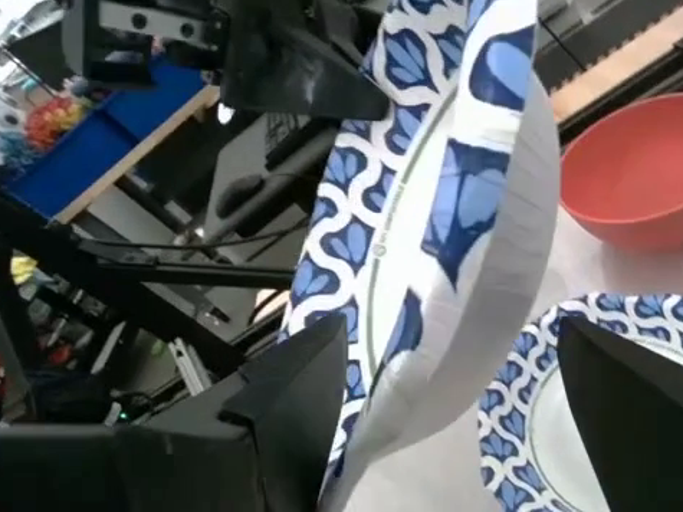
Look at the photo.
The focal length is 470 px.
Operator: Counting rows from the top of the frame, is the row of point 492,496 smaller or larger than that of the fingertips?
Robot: larger
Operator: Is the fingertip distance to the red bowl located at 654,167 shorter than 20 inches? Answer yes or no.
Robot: yes
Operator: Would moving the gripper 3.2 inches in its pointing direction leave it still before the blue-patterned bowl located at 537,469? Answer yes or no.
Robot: yes
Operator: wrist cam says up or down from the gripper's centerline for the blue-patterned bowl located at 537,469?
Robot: down
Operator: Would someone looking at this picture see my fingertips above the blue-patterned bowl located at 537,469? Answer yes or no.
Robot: yes
